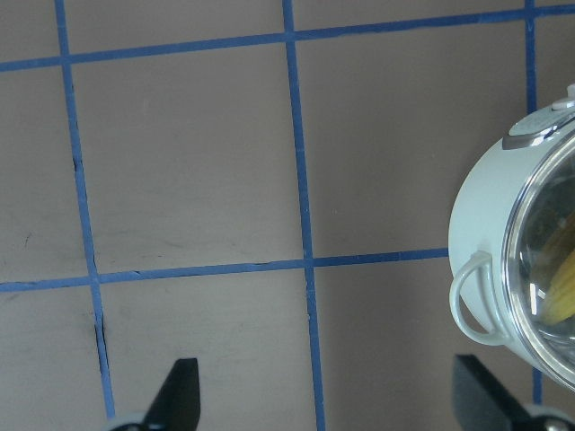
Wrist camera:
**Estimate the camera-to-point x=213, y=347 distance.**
46.6 centimetres

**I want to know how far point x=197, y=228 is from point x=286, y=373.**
19.1 centimetres

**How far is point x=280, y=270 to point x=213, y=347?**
11.7 centimetres

